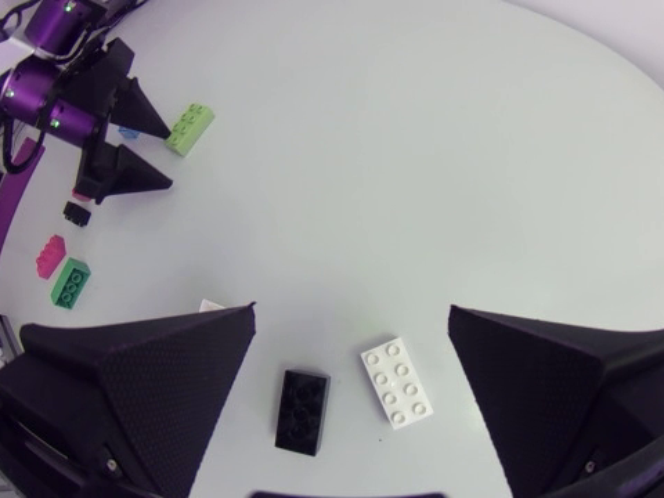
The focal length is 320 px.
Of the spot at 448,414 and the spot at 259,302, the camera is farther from the spot at 259,302.
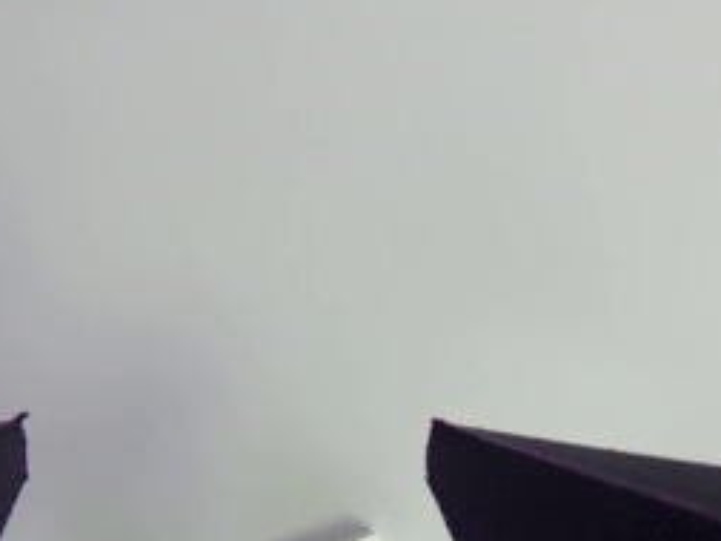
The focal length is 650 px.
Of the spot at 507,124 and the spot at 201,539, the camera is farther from the spot at 507,124.
